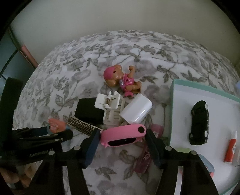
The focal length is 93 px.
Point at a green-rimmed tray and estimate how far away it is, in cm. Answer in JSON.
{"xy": [195, 88], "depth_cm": 13.6}
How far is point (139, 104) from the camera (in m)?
0.121
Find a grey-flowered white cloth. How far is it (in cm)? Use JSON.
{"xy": [135, 49], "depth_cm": 23.8}
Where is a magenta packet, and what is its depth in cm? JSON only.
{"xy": [144, 159], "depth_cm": 11.6}
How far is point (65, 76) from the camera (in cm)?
25.3
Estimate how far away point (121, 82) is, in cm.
16.0
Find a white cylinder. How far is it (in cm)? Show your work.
Location: (136, 111)
Edge pixels: (126, 121), (147, 98)
Apparent span = √((147 − 126)² + (121 − 98)²) = 31 px
Real span ≈ 4.2 cm
Distance = focal length × real span ÷ apparent span = 93 × 4.2 ÷ 31 = 12.6 cm
